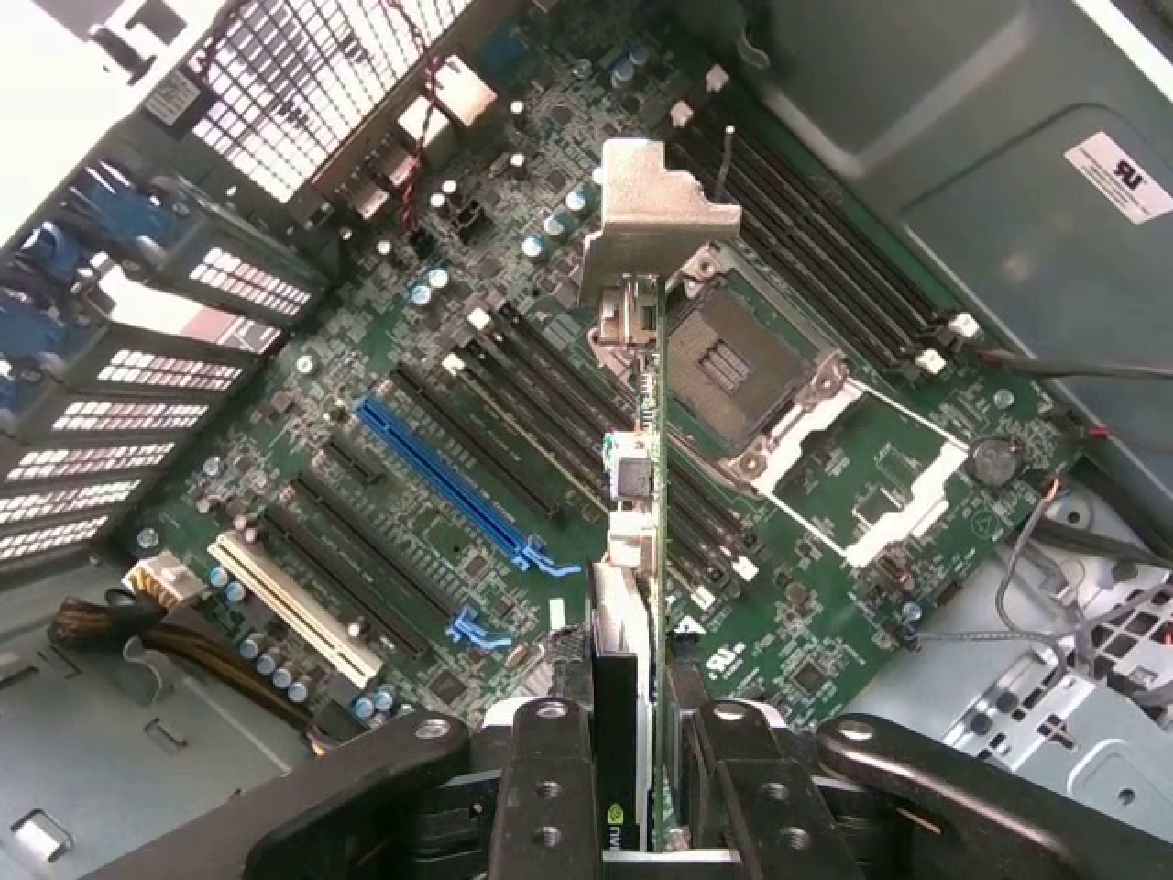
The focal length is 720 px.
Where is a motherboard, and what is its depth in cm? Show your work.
Position in the image: (389, 514)
Opposite edges: (357, 715), (841, 186)
Size in the image = √((841 − 357)² + (715 − 186)²) = 717 px
Real size ≈ 30.6 cm
Distance = focal length × real size ÷ size in the image = 720 × 30.6 ÷ 717 = 30.7 cm
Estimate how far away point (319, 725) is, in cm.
29.6
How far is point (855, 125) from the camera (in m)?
0.278
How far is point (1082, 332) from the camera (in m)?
0.267
